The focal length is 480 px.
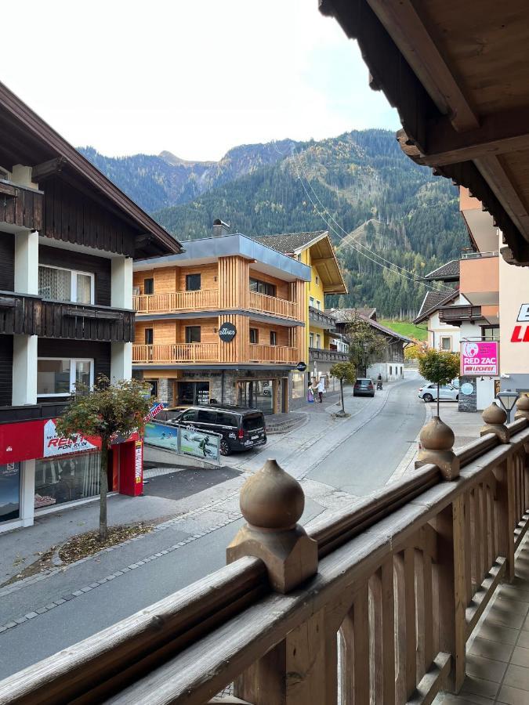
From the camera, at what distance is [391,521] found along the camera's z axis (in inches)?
66.9

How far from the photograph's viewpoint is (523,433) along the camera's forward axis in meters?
3.80

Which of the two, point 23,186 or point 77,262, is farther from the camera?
point 77,262

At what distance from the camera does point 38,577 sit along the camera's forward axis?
8.18 m

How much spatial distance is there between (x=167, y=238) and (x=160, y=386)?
993 cm

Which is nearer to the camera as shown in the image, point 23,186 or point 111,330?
point 23,186

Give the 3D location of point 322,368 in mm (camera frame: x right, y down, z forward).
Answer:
(4474, 1239, 37000)

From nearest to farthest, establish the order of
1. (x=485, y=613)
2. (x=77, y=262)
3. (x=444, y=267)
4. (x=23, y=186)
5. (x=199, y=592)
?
(x=199, y=592)
(x=485, y=613)
(x=23, y=186)
(x=77, y=262)
(x=444, y=267)

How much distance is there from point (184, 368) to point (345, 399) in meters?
15.2

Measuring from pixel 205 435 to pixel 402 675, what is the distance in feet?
47.5

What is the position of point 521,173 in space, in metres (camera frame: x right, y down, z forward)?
(1.52, -1.06, 2.84)

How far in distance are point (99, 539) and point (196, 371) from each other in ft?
42.7

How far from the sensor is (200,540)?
31.0 ft

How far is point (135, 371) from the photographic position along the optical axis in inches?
937

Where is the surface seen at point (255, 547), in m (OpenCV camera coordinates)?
(-0.02, 0.46, 1.14)

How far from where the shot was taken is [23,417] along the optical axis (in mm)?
10828

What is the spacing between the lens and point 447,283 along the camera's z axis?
37.7 meters

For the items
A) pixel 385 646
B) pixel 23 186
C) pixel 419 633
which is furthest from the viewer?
pixel 23 186

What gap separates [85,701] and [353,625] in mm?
886

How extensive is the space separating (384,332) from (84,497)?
146ft

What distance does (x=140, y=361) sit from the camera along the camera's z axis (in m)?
22.9

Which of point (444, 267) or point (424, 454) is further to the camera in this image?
point (444, 267)

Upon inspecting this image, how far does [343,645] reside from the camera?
1.42m
